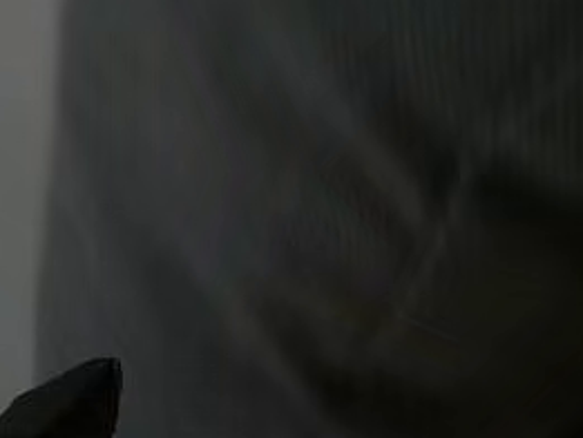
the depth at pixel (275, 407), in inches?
4.5 inches.

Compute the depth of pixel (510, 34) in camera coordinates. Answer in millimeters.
80 millimeters.

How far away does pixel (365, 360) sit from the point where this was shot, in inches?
3.9 inches.

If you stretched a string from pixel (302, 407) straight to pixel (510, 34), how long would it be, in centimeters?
5.4 centimeters.

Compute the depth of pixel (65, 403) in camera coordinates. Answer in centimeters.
9.3 centimeters.

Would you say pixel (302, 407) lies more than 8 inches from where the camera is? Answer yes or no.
No.

